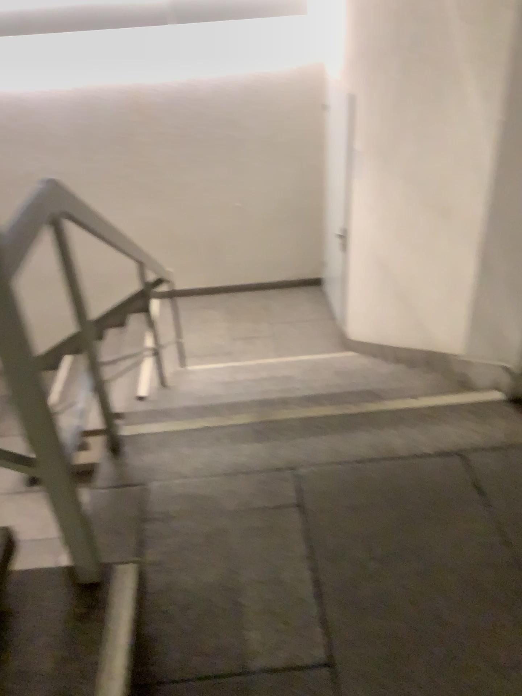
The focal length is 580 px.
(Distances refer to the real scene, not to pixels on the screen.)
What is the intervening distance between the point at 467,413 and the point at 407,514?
1.92ft

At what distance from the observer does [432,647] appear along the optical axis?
1.40m

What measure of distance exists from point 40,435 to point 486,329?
74.5 inches

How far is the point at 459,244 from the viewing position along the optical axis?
278 cm

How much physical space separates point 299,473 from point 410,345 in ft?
6.38

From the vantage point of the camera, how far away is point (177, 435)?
85.3 inches

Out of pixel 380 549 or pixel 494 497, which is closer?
pixel 380 549

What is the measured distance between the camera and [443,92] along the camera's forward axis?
297 centimetres

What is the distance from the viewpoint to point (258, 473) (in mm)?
1938

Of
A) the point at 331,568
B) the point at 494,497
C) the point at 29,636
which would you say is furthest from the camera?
the point at 494,497

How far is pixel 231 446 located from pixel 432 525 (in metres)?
0.72

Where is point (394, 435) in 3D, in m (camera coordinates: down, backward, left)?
(0.33, -2.06, -0.47)

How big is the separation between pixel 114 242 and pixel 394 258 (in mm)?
2306

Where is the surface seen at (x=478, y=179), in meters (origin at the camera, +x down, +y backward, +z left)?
(-0.70, -2.52, -0.94)

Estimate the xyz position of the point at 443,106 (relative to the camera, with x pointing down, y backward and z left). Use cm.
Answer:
(-119, -296, -93)

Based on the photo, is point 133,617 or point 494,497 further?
point 494,497

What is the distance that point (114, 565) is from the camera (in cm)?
145

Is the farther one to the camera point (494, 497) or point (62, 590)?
point (494, 497)

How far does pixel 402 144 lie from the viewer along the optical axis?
12.1 feet

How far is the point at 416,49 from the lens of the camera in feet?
11.5

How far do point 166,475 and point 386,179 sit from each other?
9.45 feet

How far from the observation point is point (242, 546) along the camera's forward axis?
1.68 m

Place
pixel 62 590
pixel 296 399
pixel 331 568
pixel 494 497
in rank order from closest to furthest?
pixel 62 590, pixel 331 568, pixel 494 497, pixel 296 399
